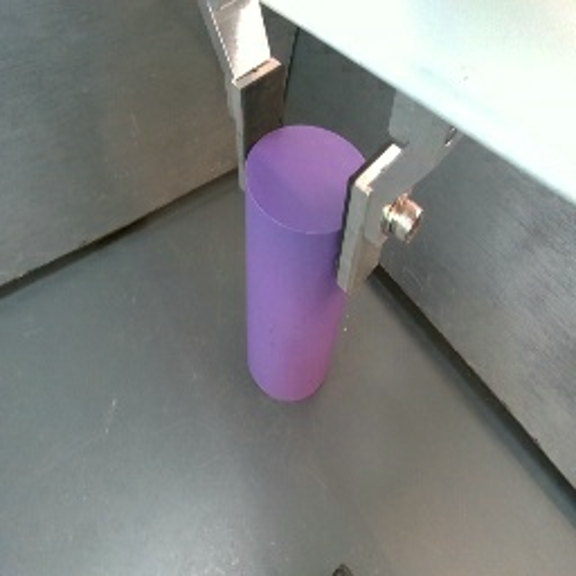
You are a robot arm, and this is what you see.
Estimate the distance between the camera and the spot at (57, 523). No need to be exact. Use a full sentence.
Measured from the camera, the spot at (57, 523) is 6 inches away.
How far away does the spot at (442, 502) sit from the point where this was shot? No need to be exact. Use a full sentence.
The depth of the spot at (442, 502) is 7 inches.
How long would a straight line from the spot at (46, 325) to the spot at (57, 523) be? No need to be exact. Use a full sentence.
The segment joining the spot at (46, 325) and the spot at (57, 523) has a length of 4 inches.
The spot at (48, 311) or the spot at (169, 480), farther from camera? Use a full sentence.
Depth comparison of the spot at (48, 311) and the spot at (169, 480): the farther is the spot at (48, 311).
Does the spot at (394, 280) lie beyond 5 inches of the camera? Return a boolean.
True
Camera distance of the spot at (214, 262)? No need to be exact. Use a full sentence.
The camera sees the spot at (214, 262) at a depth of 10 inches.
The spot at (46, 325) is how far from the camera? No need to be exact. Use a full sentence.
The spot at (46, 325) sits 8 inches from the camera.
